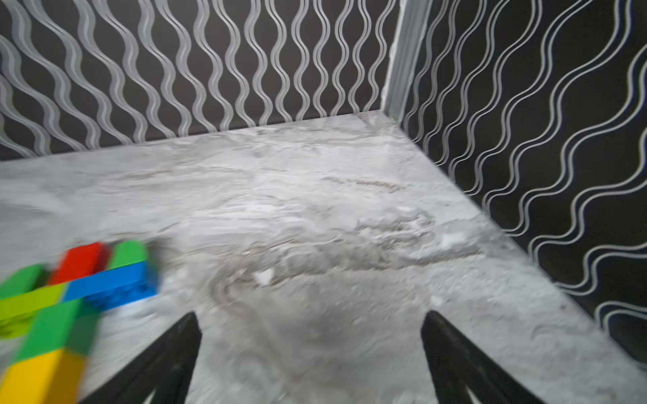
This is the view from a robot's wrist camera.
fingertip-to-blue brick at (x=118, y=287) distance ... 8.1 in
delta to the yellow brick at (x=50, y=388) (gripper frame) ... Left: 7.2 in, then down: 3.6 in, then forward: 0.8 in
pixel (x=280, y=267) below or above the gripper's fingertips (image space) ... Above
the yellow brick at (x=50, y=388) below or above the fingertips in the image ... Below
